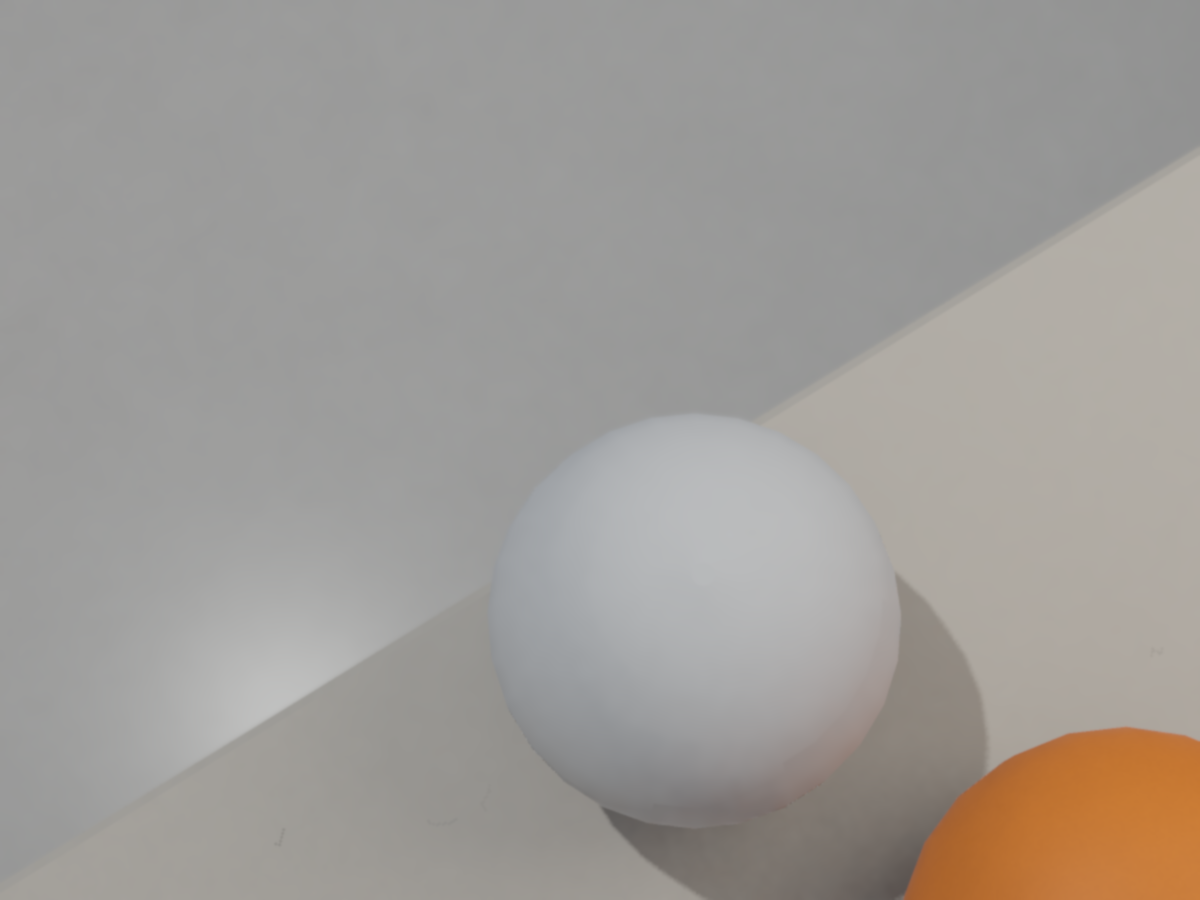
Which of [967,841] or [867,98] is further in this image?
[867,98]

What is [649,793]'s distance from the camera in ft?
0.910

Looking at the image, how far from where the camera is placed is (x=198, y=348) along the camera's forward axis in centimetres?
114.9

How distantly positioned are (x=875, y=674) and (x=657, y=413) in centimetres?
85.7

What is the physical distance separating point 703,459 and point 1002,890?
0.076 m

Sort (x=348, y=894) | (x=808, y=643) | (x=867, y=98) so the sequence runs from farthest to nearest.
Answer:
(x=867, y=98) > (x=348, y=894) > (x=808, y=643)

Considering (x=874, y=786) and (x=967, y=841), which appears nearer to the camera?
(x=967, y=841)

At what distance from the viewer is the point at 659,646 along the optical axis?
0.266m

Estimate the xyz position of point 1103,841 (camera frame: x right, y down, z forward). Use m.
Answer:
(0.072, 0.056, 0.261)

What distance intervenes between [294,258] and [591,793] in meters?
0.918

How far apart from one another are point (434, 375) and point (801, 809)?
0.840 meters

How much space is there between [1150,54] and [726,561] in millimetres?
1035

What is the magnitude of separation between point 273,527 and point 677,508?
87.2cm

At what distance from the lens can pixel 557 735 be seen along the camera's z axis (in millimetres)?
279

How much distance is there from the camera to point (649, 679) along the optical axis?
26.7cm

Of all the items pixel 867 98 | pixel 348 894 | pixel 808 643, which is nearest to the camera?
pixel 808 643

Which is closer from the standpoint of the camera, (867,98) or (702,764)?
(702,764)

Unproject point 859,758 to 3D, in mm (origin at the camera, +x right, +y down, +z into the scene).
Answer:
(46, 55, 325)

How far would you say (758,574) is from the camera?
0.878ft

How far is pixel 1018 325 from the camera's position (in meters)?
0.348

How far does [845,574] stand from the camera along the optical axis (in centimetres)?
27.5

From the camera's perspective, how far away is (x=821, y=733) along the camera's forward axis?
0.902ft

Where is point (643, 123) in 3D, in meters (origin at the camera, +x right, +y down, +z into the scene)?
(0.028, -0.212, 1.192)
